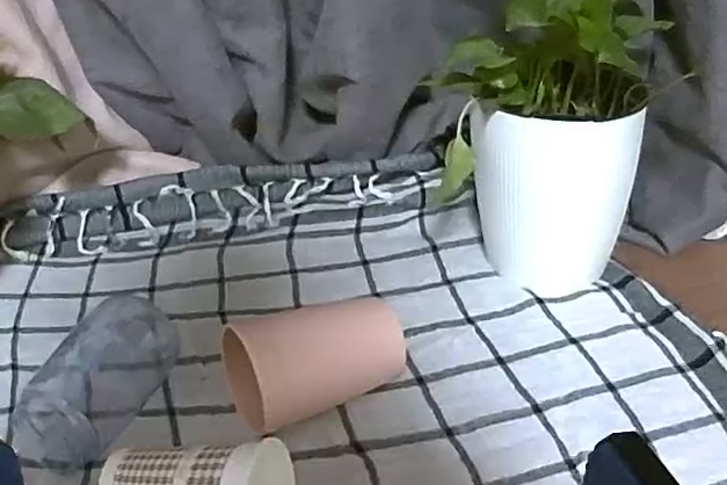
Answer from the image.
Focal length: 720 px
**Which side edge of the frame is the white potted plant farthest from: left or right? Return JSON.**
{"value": "left"}

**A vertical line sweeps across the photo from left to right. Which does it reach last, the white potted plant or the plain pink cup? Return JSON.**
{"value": "the white potted plant"}

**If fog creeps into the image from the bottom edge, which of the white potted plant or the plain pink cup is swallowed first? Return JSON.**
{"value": "the plain pink cup"}

